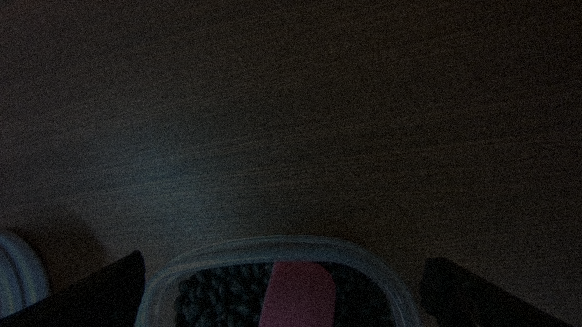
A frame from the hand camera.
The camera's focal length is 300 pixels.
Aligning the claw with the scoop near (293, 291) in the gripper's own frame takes 0.003 m right and 0.051 m down.
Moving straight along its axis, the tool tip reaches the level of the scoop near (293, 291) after 0.038 m.
